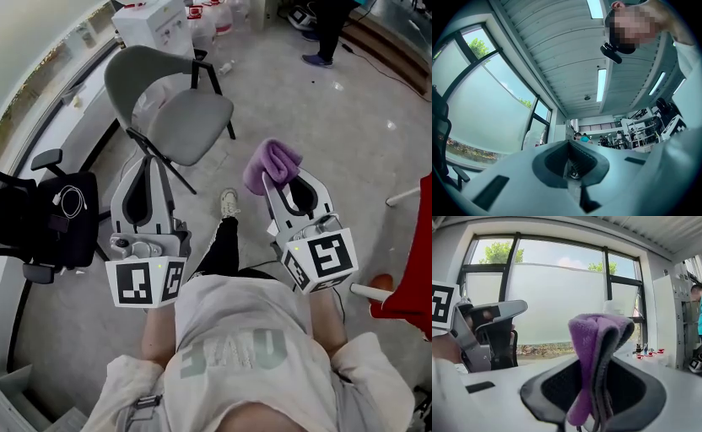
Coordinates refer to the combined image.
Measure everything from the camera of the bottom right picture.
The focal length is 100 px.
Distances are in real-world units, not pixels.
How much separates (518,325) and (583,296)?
1137 mm

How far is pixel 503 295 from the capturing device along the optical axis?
149.1cm

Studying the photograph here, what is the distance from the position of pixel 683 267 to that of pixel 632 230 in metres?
2.621

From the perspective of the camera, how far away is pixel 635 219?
100.1cm

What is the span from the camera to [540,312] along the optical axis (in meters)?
1.645

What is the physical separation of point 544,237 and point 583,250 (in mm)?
774

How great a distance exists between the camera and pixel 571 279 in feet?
5.490

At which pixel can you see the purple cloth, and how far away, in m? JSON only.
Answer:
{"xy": [594, 351], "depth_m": 0.091}

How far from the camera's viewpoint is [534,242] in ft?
5.152

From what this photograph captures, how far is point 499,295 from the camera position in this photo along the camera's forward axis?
148.3cm

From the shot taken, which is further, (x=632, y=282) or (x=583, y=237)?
(x=632, y=282)

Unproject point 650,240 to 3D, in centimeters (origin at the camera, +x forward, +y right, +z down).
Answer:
(138.8, 180.9, -185.6)

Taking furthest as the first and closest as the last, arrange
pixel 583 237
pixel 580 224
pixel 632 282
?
pixel 632 282
pixel 583 237
pixel 580 224

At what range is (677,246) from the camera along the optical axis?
1207 mm

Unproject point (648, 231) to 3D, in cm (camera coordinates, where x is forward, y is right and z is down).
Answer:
(116.6, 155.7, -184.2)

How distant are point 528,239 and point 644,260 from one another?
2459 millimetres

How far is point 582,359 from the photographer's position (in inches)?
3.95

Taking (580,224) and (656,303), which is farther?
(656,303)
